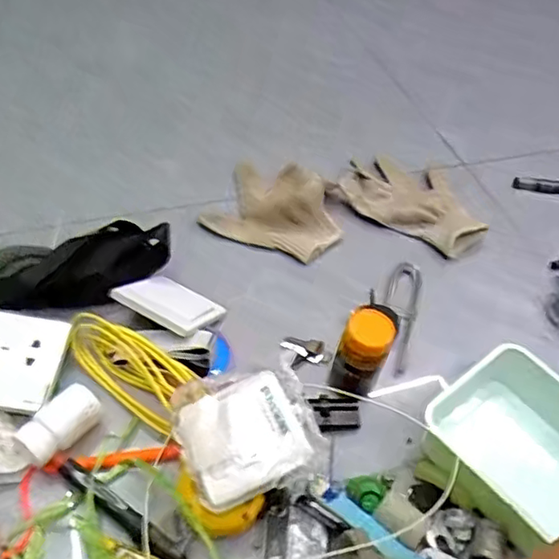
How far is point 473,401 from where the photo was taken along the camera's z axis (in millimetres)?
601

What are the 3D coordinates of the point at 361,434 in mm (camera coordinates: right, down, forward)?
(77, 146, 555)

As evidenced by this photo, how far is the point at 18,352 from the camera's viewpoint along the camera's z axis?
53.5cm

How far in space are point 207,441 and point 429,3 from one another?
42.70 inches

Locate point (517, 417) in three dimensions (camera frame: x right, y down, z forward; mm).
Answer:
(242, 140, 596)

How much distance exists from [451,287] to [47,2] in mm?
974

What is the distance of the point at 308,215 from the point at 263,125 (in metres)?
0.23

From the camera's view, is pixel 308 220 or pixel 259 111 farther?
pixel 259 111

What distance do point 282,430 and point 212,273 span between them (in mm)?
246

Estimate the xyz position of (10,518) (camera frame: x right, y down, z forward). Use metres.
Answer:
(-0.213, 0.189, 0.466)

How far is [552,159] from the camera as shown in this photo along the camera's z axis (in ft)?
2.94

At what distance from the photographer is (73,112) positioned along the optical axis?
808 mm

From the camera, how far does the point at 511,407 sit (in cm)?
59.6

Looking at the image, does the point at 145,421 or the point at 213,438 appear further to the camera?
the point at 145,421

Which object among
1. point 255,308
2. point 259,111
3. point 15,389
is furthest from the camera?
point 259,111

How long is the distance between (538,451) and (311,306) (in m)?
0.28

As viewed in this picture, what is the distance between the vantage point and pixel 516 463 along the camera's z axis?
0.59 metres

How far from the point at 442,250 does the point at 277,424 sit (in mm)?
360

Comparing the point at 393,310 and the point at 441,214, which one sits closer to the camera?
the point at 393,310

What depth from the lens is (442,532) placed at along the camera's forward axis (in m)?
0.49

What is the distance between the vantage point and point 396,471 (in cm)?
52.9

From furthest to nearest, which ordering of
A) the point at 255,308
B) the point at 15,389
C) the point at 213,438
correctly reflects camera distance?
the point at 255,308, the point at 15,389, the point at 213,438

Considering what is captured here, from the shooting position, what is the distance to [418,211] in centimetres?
74.9
